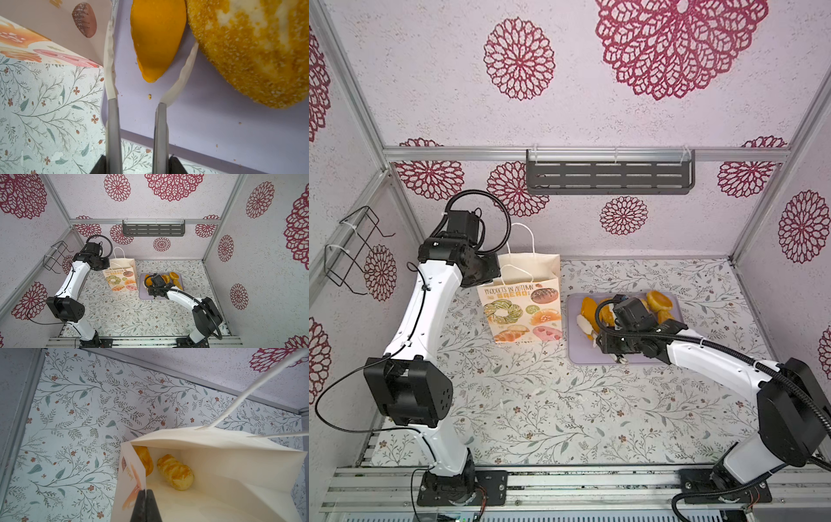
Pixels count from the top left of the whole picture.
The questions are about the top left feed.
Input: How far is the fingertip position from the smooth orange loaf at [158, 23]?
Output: 0.138 m
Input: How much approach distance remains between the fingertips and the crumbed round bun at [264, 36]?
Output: 0.051 m
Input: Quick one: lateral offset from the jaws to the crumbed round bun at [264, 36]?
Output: 0.100 m to the right
